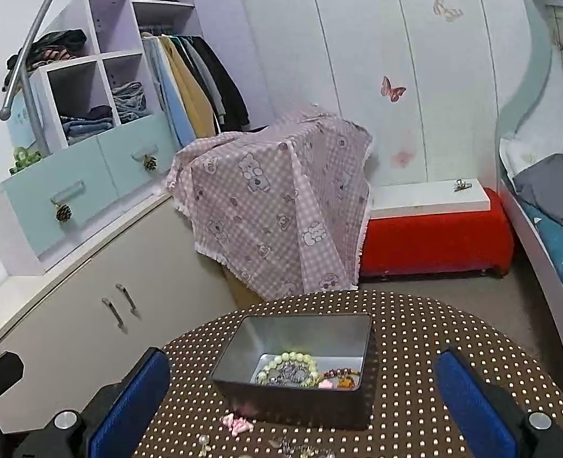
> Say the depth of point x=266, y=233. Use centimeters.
Point x=266, y=233 appears at a camera distance of 113.9 centimeters.
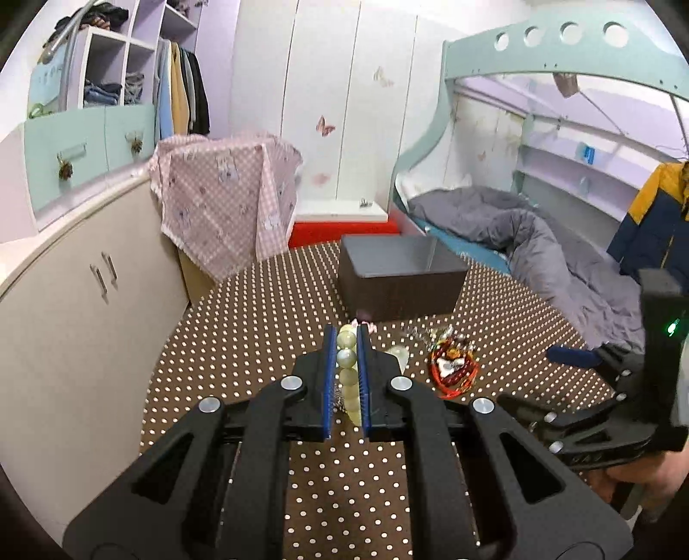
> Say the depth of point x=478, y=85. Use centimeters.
Point x=478, y=85 appears at a camera distance of 140.3 centimeters.
